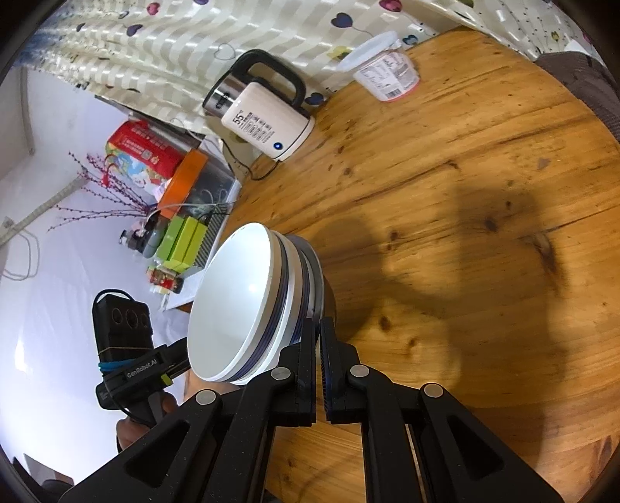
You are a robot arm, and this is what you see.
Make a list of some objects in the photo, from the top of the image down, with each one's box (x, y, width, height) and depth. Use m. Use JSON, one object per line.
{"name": "white electric kettle", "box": [203, 49, 112, 112], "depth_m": 0.397}
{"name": "red gift bag", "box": [108, 121, 76, 58], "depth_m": 0.583}
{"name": "orange box", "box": [158, 149, 50, 71], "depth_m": 0.688}
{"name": "small glass jar", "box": [147, 266, 37, 28], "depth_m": 0.787}

